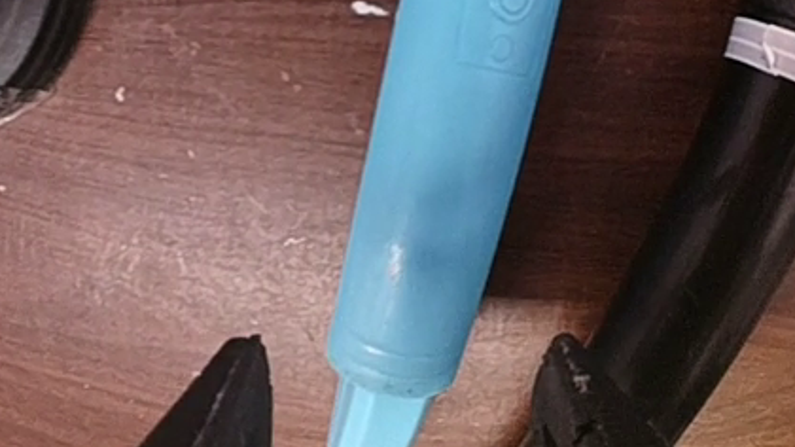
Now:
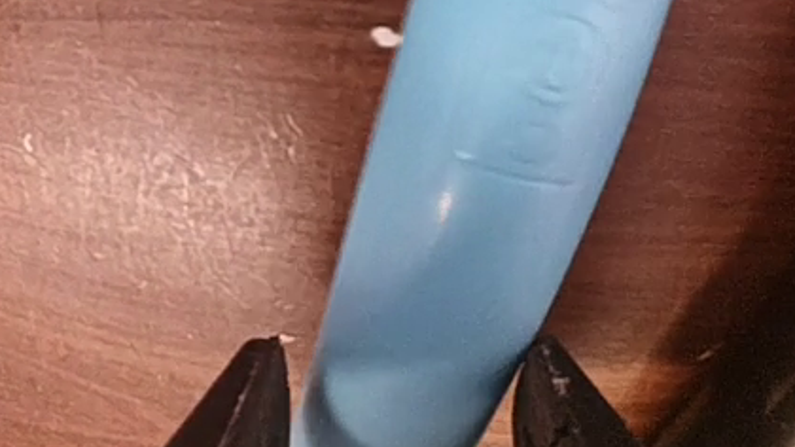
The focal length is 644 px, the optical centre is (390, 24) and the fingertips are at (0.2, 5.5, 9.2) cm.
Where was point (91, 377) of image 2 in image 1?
[146, 287]
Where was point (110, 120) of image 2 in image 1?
[179, 75]
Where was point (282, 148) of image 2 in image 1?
[294, 88]
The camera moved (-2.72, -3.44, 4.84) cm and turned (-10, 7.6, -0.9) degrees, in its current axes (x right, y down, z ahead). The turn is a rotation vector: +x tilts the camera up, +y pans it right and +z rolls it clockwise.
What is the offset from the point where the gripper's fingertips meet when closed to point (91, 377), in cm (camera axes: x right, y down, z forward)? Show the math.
Match in image 1: (146, 287)
Lens distortion: too large to triangulate
Depth ≈ 12.1 cm
Right of the camera ≈ -6.9 cm
Down from the camera ≈ 8.1 cm
From the fingertips = (right, down, depth) − fingertips = (-6.9, 8.1, 12.1) − (0.2, 5.5, 9.2) = (-7.1, 2.6, 2.9) cm
If I closed now, would that point be between the fingertips? no
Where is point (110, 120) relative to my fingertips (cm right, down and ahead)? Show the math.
Match in image 1: (179, 75)
Lens distortion: large, but it has little effect on this depth
With the camera's turn undone = (179, 75) rotated by (10, -7.6, 0.9) degrees = (79, -42)
Shift in y = -42 − 120 = -162 px
Pixels from centre = -42 − 24 = -66 px
Depth = (focal length × move down − pixels from centre × move ahead) / shift = (644 × (-3.44) − (-66) × 4.84) / (-162) = (-2215.36 − (-319.44)) / (-162) = -1895.92 / (-162) = 11.7 cm
Right of the camera ≈ -5.5 cm
Down from the camera ≈ 1.9 cm
From the fingertips = (right, down, depth) − fingertips = (-5.5, 1.9, 11.7) − (0.2, 5.5, 9.2) = (-5.7, -3.6, 2.5) cm
If I closed now, would that point be between the fingertips? no
